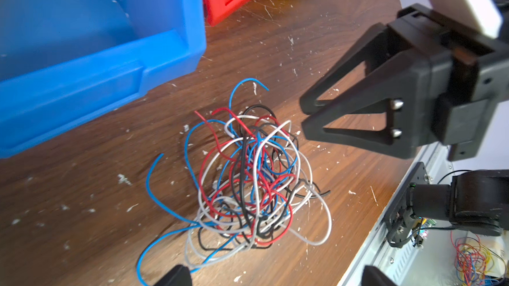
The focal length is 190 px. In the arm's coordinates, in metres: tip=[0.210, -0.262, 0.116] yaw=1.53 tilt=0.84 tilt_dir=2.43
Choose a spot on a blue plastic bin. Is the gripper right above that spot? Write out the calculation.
Blue plastic bin: at (99, 35)
Spot straight below the gripper: (211, 235)
Offset right in the picture ~ -0.089 m
Offset up in the picture ~ 0.138 m
Picture right, in the arm's axes = (cos(yaw), sin(yaw)) = (cos(1.53), sin(1.53)) = (0.041, 0.999)
Picture up, in the arm's axes = (-sin(yaw), cos(yaw)) = (-0.999, 0.041)
Move = offset right * picture right + offset up * picture up = -0.089 * (0.041, 0.999) + 0.138 * (-0.999, 0.041) = (-0.142, -0.083) m
Target = tip + move = (0.210, -0.262) + (-0.142, -0.083) = (0.068, -0.345) m
Length of the move = sqrt((-0.142)**2 + (-0.083)**2) = 0.164 m
Lined up (within 0.02 m)? 0.164 >= 0.02, so no
